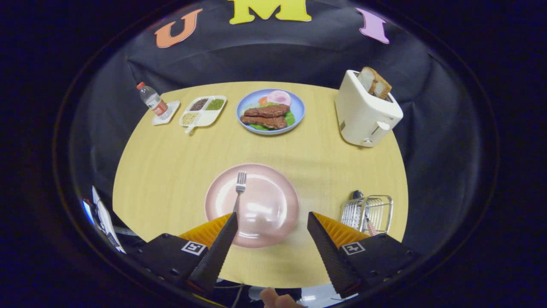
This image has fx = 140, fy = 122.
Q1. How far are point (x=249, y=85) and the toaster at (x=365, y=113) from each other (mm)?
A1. approx. 447 mm

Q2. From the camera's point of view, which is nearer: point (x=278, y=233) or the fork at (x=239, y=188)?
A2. point (x=278, y=233)

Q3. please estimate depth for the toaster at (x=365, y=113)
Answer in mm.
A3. approx. 243 mm

